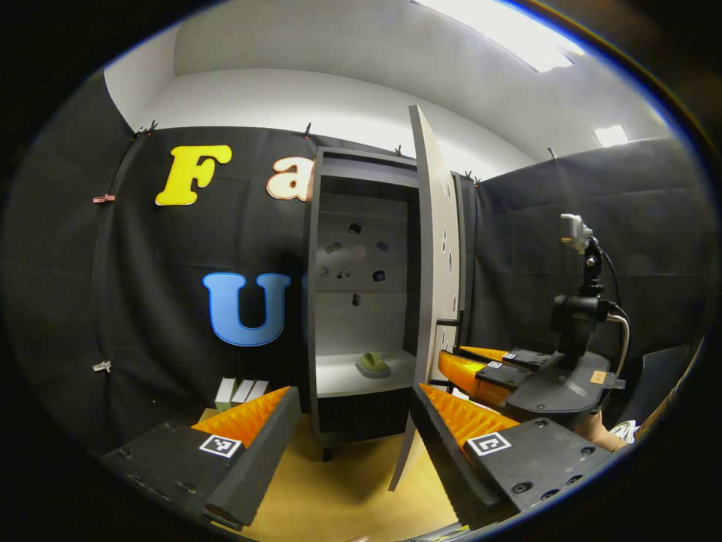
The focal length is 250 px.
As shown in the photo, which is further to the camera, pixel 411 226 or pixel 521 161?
pixel 521 161

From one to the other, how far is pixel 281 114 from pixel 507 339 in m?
1.79

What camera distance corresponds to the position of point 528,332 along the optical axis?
98.1cm

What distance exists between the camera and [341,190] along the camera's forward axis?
2.287 feet

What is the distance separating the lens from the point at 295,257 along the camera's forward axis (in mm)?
875

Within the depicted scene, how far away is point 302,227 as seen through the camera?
898mm

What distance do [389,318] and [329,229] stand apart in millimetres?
410

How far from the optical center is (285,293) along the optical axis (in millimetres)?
849

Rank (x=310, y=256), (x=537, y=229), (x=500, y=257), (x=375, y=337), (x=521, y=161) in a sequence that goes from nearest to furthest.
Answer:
1. (x=310, y=256)
2. (x=375, y=337)
3. (x=537, y=229)
4. (x=500, y=257)
5. (x=521, y=161)

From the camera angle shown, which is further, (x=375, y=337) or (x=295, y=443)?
(x=375, y=337)

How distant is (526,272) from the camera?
1056mm

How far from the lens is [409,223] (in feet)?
2.82

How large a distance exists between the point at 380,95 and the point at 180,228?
160.5 cm

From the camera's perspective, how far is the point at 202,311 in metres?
0.71

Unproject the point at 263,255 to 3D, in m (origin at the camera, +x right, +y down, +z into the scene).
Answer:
(-0.355, -0.065, 0.826)

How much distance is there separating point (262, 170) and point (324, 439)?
1.09 meters

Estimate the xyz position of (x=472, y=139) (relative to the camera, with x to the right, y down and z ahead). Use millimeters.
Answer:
(944, -1245, 1578)
